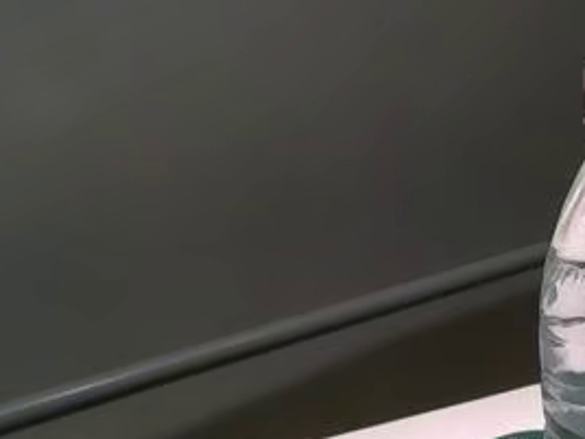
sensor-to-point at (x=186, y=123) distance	0.867 m
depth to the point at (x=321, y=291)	0.973 m
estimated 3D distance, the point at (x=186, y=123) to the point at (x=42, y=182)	0.146 m
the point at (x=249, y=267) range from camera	0.928 m
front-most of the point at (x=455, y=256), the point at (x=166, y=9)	The point at (x=166, y=9)
